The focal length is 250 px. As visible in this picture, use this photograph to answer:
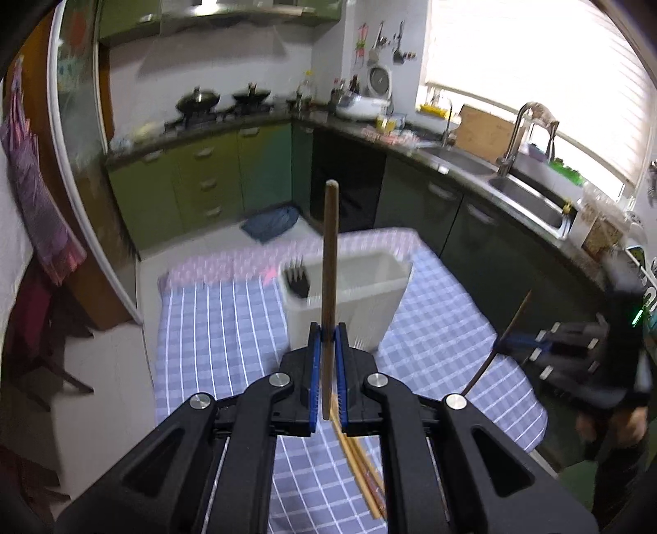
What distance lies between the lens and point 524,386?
1.032 ft

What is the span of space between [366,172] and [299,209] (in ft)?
2.957

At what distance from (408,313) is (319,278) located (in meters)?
0.214

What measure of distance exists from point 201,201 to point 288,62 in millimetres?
1447

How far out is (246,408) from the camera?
64mm

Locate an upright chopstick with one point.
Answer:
(329,262)

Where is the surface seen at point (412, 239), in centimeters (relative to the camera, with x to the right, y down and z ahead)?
(21.6, -7.4, 60.8)

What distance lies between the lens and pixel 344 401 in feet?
0.243

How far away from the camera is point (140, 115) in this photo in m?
1.238

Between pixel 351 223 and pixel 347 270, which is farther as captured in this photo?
pixel 351 223

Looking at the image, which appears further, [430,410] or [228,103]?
[228,103]

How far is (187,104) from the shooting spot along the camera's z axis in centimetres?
120.2

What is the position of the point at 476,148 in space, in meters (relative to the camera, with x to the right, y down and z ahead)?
(0.801, -0.643, 1.065)

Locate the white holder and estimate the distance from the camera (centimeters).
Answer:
[361, 295], 26.1 centimeters

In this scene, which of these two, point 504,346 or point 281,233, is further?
point 281,233

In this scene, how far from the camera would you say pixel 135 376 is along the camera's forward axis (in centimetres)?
91.6

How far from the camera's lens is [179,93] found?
1.333 meters

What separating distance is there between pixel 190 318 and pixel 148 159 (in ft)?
4.393

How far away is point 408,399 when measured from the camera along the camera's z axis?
6.9cm
